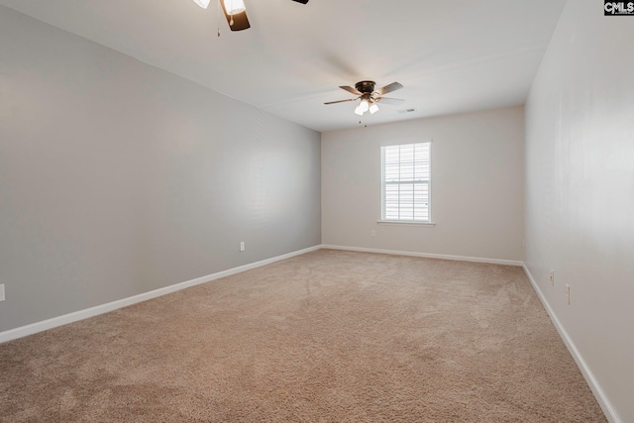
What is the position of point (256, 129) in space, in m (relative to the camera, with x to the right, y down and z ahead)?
(-0.95, -1.28, 4.78)

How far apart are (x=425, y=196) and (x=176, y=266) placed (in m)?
4.13

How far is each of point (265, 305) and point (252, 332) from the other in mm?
620

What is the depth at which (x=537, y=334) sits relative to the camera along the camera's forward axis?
2340 mm

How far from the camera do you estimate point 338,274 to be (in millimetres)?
4258

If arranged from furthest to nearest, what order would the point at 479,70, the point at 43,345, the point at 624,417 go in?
the point at 479,70
the point at 43,345
the point at 624,417

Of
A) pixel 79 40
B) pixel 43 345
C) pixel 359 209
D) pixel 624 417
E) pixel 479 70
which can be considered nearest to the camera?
pixel 624 417

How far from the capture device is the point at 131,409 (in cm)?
153

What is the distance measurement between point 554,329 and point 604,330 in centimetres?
107

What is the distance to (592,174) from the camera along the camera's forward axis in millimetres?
1652

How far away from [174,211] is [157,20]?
1915mm

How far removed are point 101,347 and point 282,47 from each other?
287 centimetres

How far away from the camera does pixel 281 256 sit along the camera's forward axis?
5.33m

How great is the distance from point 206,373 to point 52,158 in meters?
2.19

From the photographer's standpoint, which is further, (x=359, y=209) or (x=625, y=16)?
(x=359, y=209)

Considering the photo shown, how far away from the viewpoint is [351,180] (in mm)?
6172

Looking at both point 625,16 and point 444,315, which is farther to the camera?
point 444,315

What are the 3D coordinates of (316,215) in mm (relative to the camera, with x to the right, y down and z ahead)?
(-10, 82, 6355)

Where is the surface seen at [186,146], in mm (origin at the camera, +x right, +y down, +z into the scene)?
(-1560, -783, 3691)

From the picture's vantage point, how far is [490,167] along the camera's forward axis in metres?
4.88

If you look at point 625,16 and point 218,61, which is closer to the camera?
point 625,16

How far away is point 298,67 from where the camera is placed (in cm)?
333

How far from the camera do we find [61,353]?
6.95 ft
